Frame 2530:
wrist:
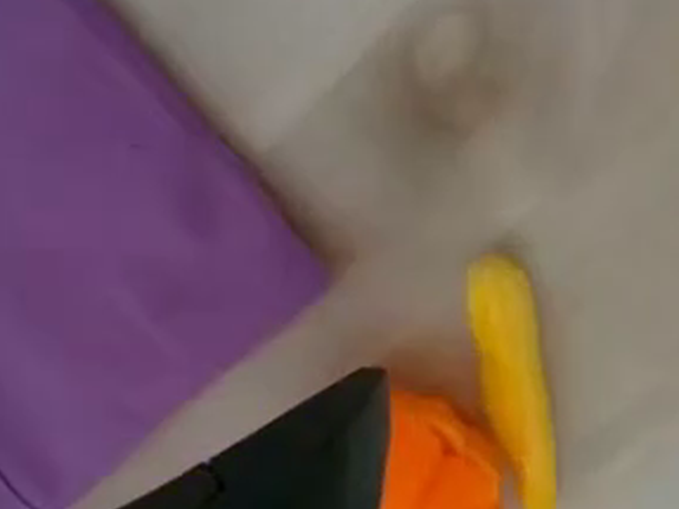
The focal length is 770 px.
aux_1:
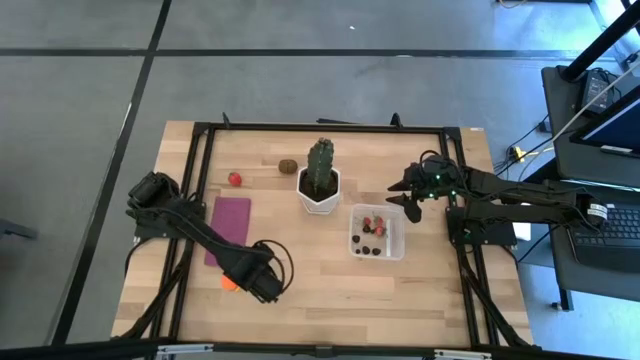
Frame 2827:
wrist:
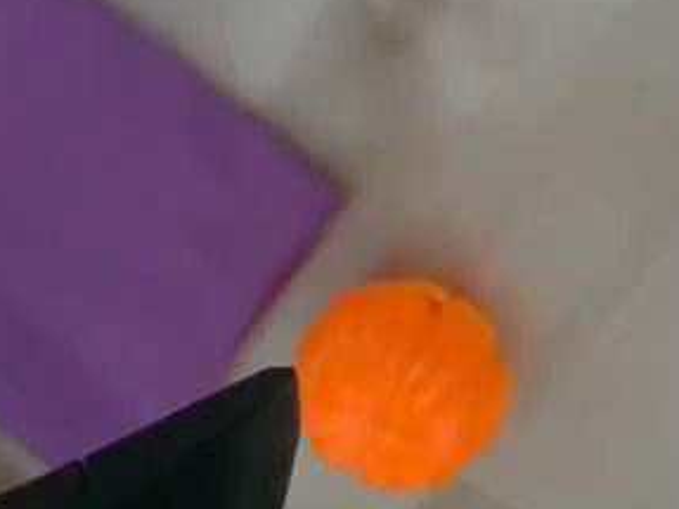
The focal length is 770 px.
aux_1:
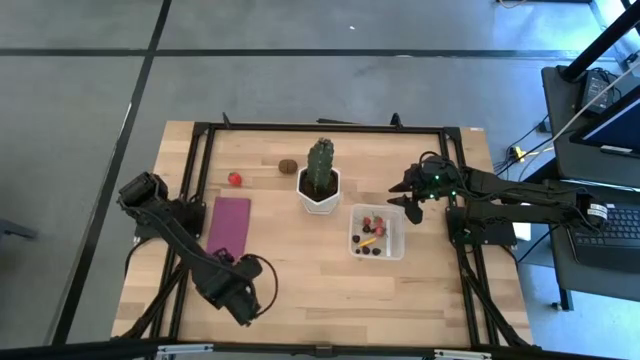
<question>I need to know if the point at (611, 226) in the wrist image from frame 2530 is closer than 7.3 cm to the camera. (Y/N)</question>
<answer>N.</answer>
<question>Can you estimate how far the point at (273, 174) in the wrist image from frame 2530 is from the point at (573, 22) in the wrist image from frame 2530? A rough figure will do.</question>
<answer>Around 7 cm.</answer>
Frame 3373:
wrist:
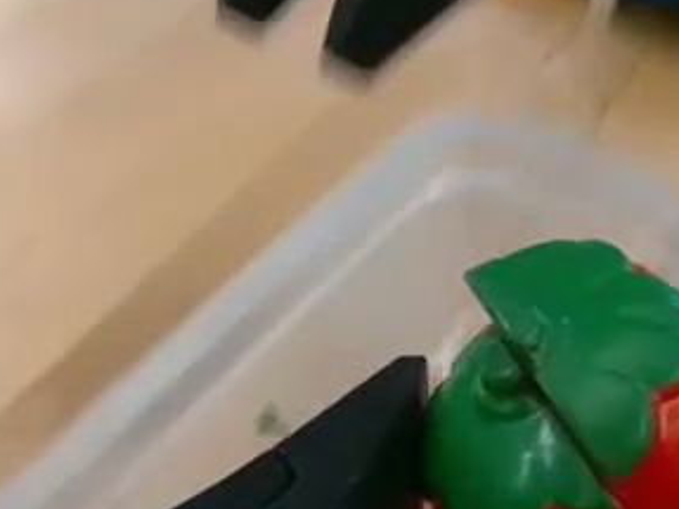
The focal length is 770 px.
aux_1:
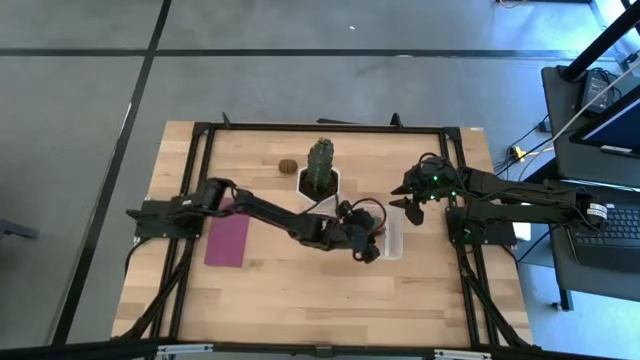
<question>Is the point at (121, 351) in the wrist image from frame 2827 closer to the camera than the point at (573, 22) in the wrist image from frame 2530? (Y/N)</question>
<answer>N.</answer>
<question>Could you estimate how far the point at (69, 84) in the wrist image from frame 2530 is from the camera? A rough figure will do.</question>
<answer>Around 16 cm.</answer>
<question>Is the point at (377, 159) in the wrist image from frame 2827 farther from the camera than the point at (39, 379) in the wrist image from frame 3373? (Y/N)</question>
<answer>N.</answer>
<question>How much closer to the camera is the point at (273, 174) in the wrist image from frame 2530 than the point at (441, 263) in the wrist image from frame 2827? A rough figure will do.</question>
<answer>3 cm.</answer>
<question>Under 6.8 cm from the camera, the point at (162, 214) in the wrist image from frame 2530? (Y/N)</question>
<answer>N.</answer>
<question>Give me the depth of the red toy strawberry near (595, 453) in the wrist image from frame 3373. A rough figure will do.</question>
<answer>Around 7 cm.</answer>
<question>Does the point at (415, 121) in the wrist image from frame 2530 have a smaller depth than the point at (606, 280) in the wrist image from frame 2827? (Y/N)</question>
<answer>Y.</answer>
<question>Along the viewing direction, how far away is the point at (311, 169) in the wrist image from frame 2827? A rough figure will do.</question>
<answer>Around 20 cm.</answer>
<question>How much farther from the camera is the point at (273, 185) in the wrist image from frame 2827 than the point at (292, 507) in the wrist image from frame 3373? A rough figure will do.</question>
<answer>14 cm.</answer>
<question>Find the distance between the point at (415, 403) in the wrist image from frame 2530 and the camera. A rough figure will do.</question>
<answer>Around 17 cm.</answer>
